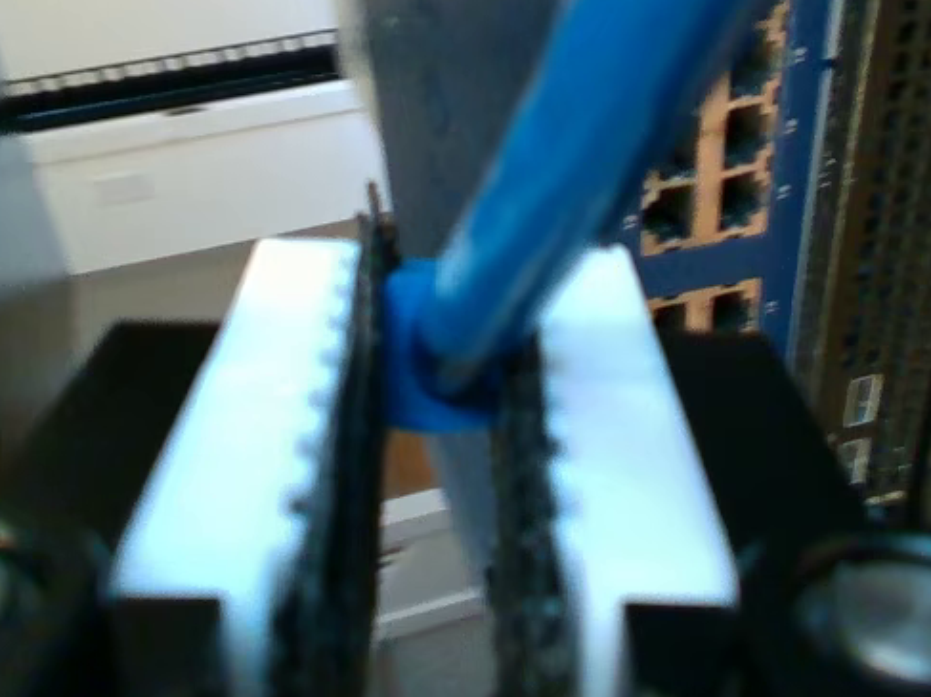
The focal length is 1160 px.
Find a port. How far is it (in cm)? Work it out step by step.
Pixel: (666, 218)
Edges: (667, 188), (667, 241)
Size in pixels = 241 - 188 = 53 px
Physical size ≈ 1.1 cm
Distance from the camera = focal length · physical size / size in pixels = 1160 · 1.1 / 53 = 24.1 cm
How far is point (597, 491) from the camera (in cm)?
7.2
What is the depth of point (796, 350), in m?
0.24
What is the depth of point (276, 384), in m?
0.08
